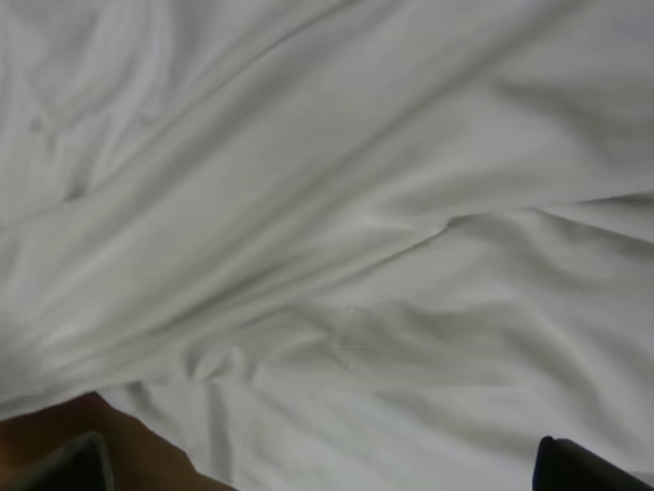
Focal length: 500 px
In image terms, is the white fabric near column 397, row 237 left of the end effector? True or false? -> False.
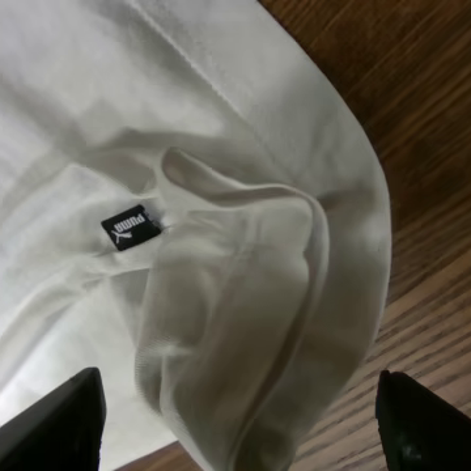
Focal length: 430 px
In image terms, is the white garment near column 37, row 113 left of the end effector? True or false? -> True.
